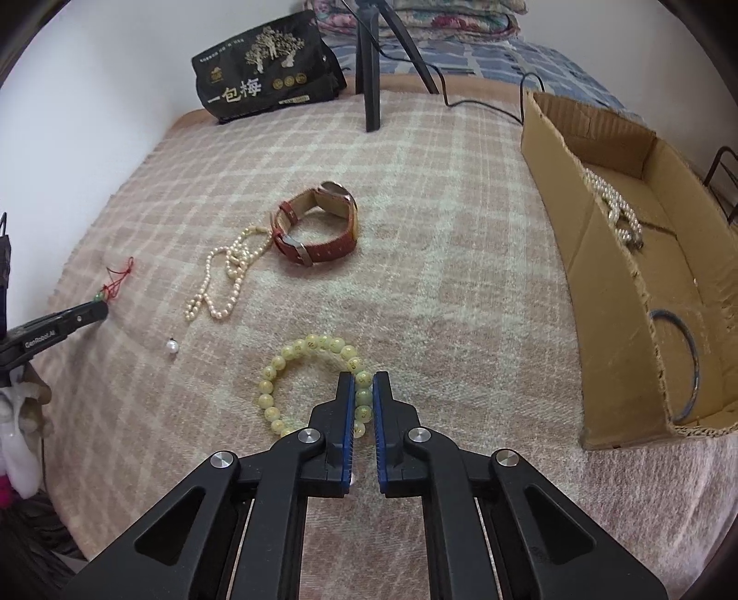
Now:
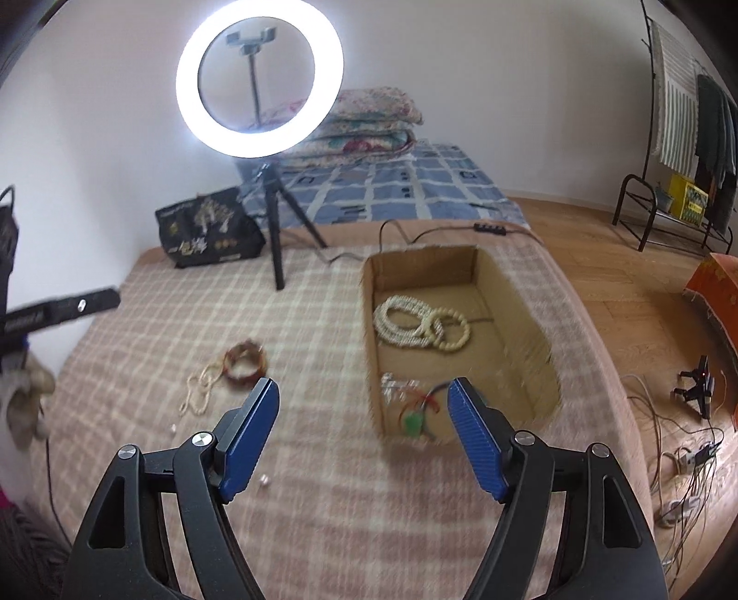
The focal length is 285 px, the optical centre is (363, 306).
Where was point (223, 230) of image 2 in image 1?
[287, 63]
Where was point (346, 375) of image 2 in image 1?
[516, 264]
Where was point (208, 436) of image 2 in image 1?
on the gripper
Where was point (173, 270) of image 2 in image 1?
[213, 126]
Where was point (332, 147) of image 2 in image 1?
[418, 19]
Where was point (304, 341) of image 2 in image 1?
[429, 196]
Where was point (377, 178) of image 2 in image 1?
[477, 53]
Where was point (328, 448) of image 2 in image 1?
[491, 412]
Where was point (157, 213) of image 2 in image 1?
[195, 59]
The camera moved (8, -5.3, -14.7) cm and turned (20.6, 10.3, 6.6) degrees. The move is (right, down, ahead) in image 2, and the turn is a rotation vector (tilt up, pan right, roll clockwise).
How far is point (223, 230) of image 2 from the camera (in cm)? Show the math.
Match in image 1: (287, 63)
Lens distortion: too large to triangulate
Depth by eye: about 49.1 cm
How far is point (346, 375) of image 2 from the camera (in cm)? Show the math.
Match in image 1: (516, 264)
Lens distortion: too large to triangulate
Depth by eye: about 30.8 cm
